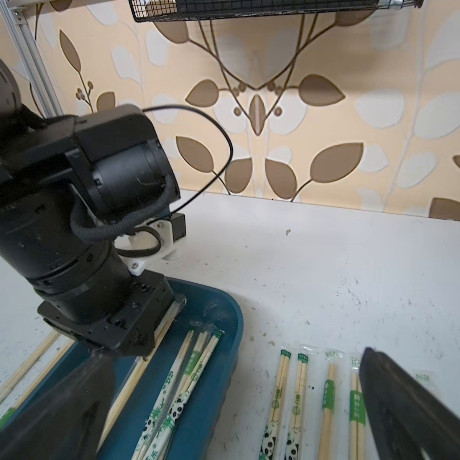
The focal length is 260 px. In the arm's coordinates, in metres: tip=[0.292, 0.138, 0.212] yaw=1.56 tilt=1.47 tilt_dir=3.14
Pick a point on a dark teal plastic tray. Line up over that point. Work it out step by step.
Dark teal plastic tray: at (212, 305)
Going straight down, the gripper lands: below the picture
Gap right in the picture ≈ -0.041 m
Gap up in the picture ≈ 0.166 m
Picture right, in the arm's axes = (cos(yaw), sin(yaw)) = (cos(1.56), sin(1.56)) = (0.011, 1.000)
Picture up, in the arm's axes = (-sin(yaw), cos(yaw)) = (-1.000, 0.011)
Move = gap right × picture right + gap up × picture up = -0.041 × (0.011, 1.000) + 0.166 × (-1.000, 0.011) = (-0.166, -0.039) m
Goal = tip + move = (0.292, 0.138) + (-0.166, -0.039) = (0.126, 0.099) m
Distance to move = √((-0.166)² + (-0.039)²) = 0.171 m
Lined up before moving (within 0.02 m)? 0.171 ≥ 0.02, so no
